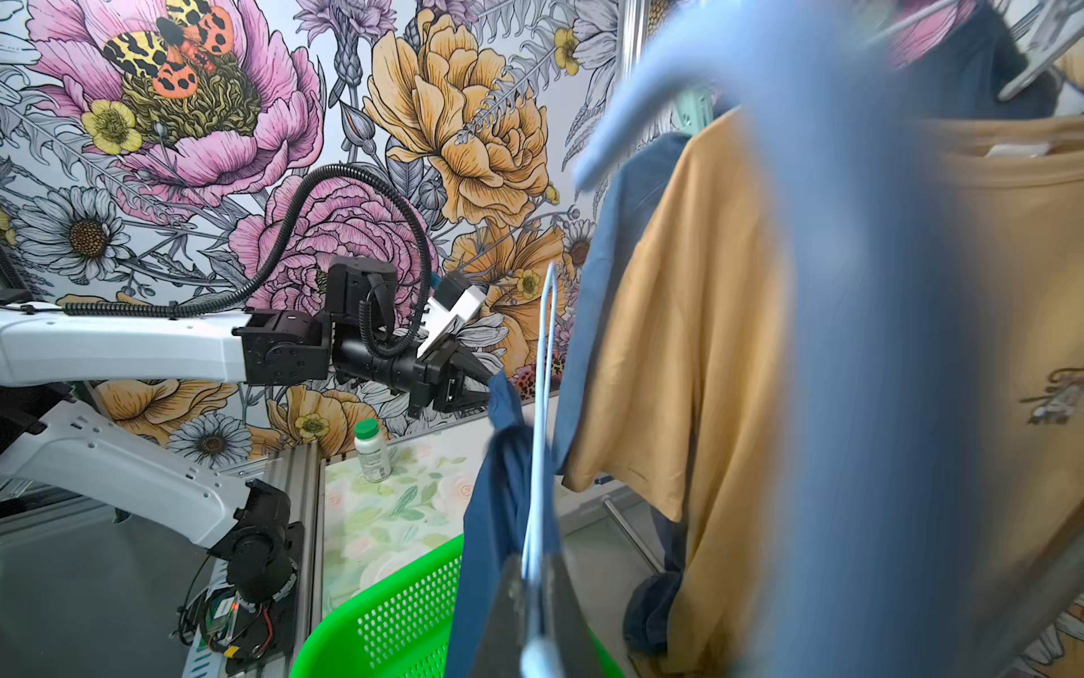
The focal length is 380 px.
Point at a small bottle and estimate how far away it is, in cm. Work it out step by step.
Position in the image: (371, 448)
Edge pixels: (363, 420), (381, 480)
Size in the image = √((381 − 363)² + (480 − 420)²) = 63 px
True size ≈ 11.3 cm
Depth = focal length × true size / size in the image = 380 × 11.3 / 63 = 68.2 cm
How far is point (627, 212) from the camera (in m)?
0.261
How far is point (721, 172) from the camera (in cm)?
22.5
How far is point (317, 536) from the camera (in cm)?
59.9
